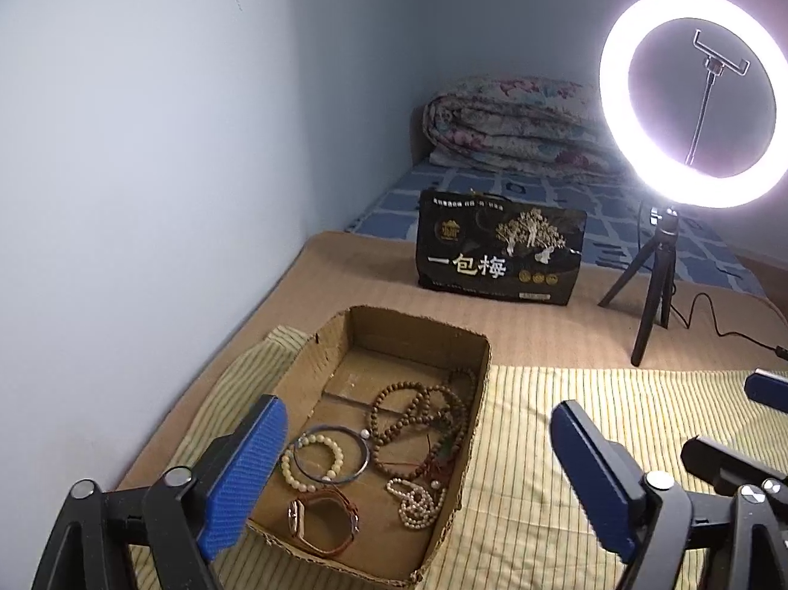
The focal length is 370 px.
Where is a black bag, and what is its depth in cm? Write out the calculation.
Pixel: (478, 243)
Opposite edges: (417, 236), (580, 258)
Size in pixels = sqrt((580 - 417)^2 + (258 - 236)^2) = 164 px
True size ≈ 23.3 cm
Distance = focal length * true size / size in pixels = 370 * 23.3 / 164 = 52.6 cm
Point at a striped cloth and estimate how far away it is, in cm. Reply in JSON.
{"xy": [519, 583], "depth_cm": 22.3}
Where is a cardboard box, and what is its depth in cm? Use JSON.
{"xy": [368, 349], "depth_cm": 43.2}
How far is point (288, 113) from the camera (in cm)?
50.8
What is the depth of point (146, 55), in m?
0.238
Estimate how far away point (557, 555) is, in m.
0.239
